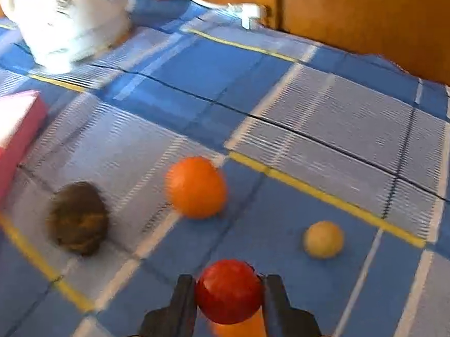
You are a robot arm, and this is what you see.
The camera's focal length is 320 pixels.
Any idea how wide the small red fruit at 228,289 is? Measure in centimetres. 2.5 cm.
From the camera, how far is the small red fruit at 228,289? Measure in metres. 0.112 m.
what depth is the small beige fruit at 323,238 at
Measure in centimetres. 18.9 cm.
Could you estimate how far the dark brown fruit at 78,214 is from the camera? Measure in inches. 7.6 in.
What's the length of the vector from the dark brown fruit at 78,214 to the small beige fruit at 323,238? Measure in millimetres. 157 mm.
